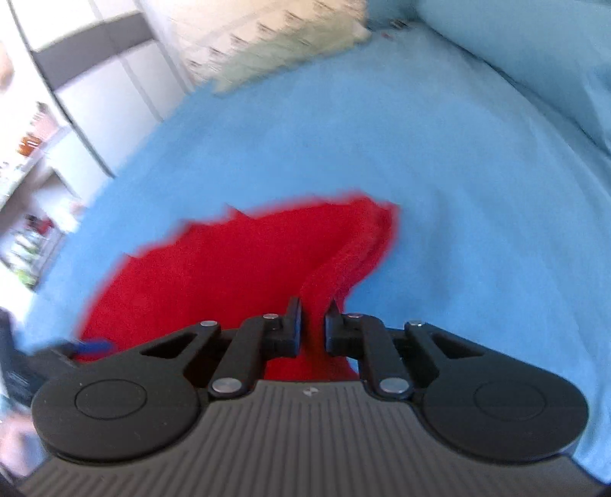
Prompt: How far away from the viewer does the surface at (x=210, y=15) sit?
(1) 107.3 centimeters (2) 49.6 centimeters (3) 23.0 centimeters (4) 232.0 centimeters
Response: 1

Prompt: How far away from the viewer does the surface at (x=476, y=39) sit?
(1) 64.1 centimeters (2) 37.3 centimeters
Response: 2

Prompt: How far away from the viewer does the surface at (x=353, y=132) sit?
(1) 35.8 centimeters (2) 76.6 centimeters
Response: 1

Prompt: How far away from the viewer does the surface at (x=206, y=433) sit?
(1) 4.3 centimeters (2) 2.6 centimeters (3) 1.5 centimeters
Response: 1

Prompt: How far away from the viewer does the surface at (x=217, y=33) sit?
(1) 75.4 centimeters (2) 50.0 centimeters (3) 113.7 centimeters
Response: 3

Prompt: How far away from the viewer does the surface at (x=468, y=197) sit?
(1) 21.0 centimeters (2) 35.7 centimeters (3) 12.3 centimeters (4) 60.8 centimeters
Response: 1

